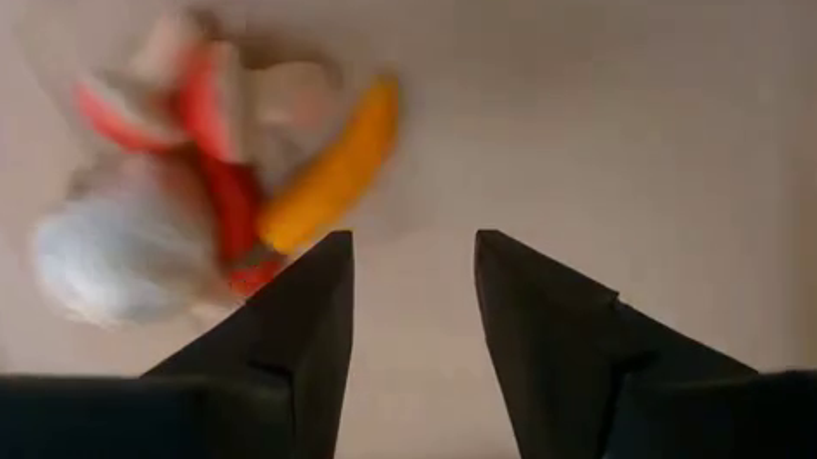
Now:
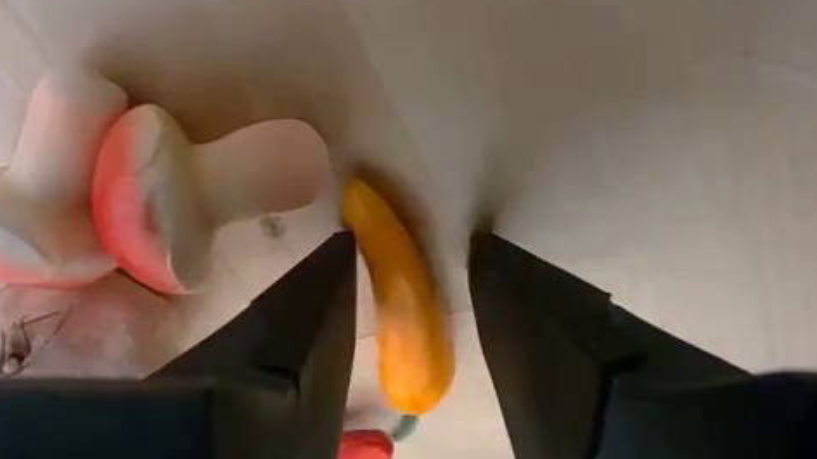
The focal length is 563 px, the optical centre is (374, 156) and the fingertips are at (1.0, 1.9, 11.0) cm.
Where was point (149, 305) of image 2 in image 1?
[207, 170]
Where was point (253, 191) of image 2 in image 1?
[282, 104]
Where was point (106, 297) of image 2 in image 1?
[179, 163]
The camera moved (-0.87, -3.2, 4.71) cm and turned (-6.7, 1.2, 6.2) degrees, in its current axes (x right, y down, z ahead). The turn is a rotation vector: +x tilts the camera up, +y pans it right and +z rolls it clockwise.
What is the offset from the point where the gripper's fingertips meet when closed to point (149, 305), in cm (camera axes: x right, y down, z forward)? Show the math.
In image 1: (207, 170)
Lens distortion: small
Without the rotation = (207, 170) rotated by (6.7, -1.2, -6.2) degrees = (193, 123)
Parallax in y = 123 - 305 = -182 px
Pixels from centre = 123 - 156 = -33 px
Depth = (focal length · move down - pixels from centre · move ahead) / parallax = (563 · (-3.2) - (-33) · 4.71) / (-182) = (-1801.6 - (-155.43)) / (-182) = -1646.17 / (-182) = 9.0 cm
Right of the camera = (x - centre x) · depth / focal length = (149 - 374) · 9.0 / 563 = -3.6 cm
Down from the camera = (y - centre y) · depth / focal length = (305 - 156) · 9.0 / 563 = 2.4 cm
Offset = (right, down, depth) - fingertips = (-3.6, 2.4, 9.0) - (1.0, 1.9, 11.0) = (-4.6, 0.5, -2.0) cm
Is that point where the fingertips would close? maybe
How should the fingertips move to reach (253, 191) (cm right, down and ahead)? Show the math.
In image 1: (282, 104)
Lens distortion: small
Without the rotation = (282, 104) rotated by (6.7, -1.2, -6.2) degrees = (259, 48)
Parallax in y = 48 - 191 = -143 px
Pixels from centre = 48 - 156 = -108 px
Depth = (focal length · move down - pixels from centre · move ahead) / parallax = (563 · (-3.2) - (-108) · 4.71) / (-143) = (-1801.6 - (-508.68)) / (-143) = -1292.92 / (-143) = 9.0 cm
Right of the camera = (x - centre x) · depth / focal length = (253 - 374) · 9.0 / 563 = -1.9 cm
Down from the camera = (y - centre y) · depth / focal length = (191 - 156) · 9.0 / 563 = 0.6 cm
Offset = (right, down, depth) - fingertips = (-1.9, 0.6, 9.0) - (1.0, 1.9, 11.0) = (-2.9, -1.3, -2.0) cm
Is that point where the fingertips would close? no
